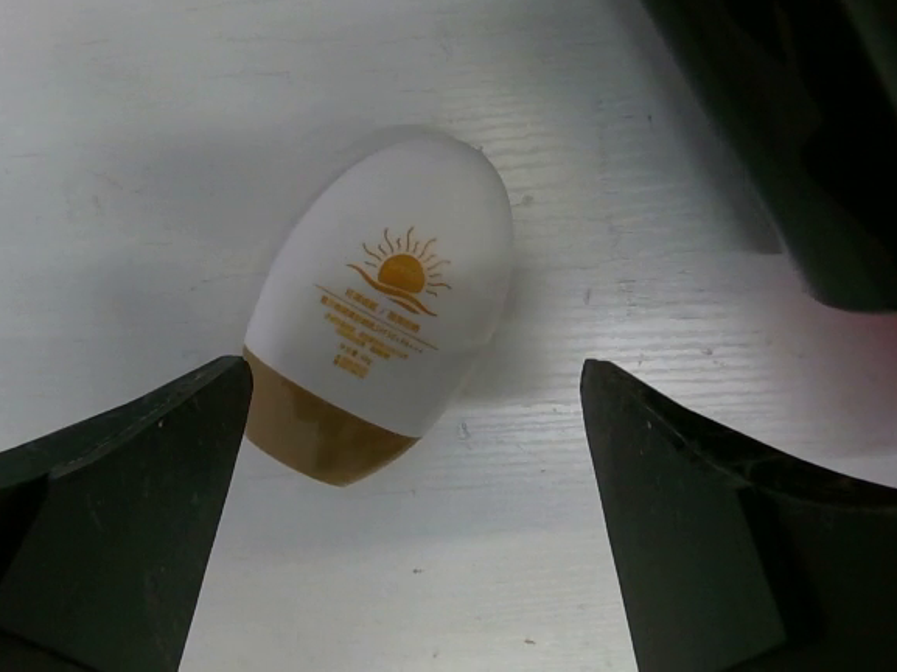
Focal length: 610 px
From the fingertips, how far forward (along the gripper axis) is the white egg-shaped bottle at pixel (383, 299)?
1.8 cm
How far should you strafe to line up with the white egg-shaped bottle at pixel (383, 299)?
Left 0.8 cm
